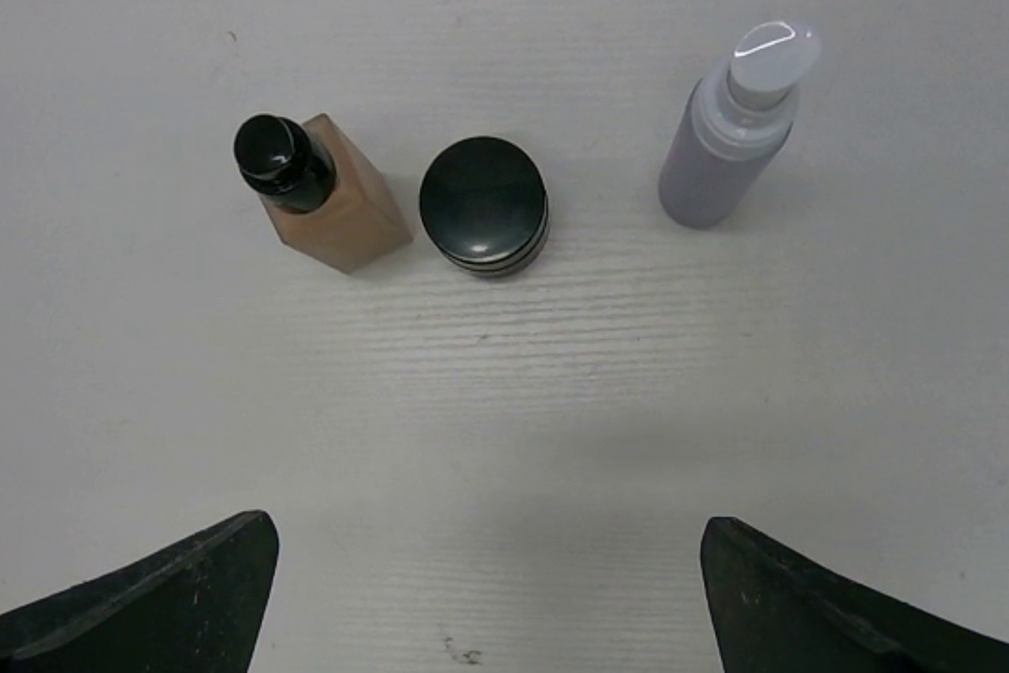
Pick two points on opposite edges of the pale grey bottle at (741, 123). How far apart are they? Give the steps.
Physical span ≈ 2.9 cm
Opposite edges: (689, 98), (783, 144)
Apparent span = √((783 − 689)² + (144 − 98)²) = 105 px
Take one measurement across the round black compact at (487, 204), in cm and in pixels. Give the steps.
Physical span ≈ 4.4 cm
Opposite edges: (441, 251), (533, 159)
Apparent span = √((533 − 441)² + (251 − 159)²) = 130 px
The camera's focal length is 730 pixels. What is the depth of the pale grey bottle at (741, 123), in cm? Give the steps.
Distance from the camera = focal length × physical span / apparent span = 730 × 2.9 / 105 = 20.2 cm
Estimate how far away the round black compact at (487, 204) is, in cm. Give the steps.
Distance from the camera = focal length × physical span / apparent span = 730 × 4.4 / 130 = 24.7 cm
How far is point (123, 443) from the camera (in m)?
0.303
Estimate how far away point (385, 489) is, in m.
0.295
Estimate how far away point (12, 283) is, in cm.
30.2
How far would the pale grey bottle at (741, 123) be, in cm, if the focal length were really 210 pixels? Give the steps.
Distance from the camera = focal length × physical span / apparent span = 210 × 2.9 / 105 = 5.8 cm
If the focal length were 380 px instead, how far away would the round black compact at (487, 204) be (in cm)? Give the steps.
Distance from the camera = focal length × physical span / apparent span = 380 × 4.4 / 130 = 12.9 cm
